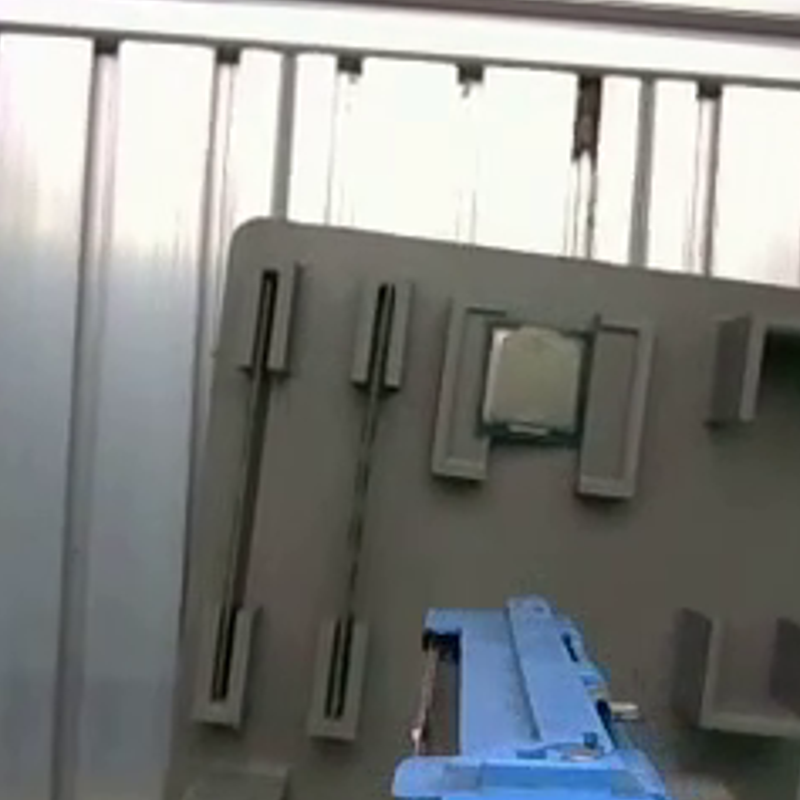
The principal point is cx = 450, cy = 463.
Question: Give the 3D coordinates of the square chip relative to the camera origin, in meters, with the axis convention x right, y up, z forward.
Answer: 0.027, 0.028, 0.425

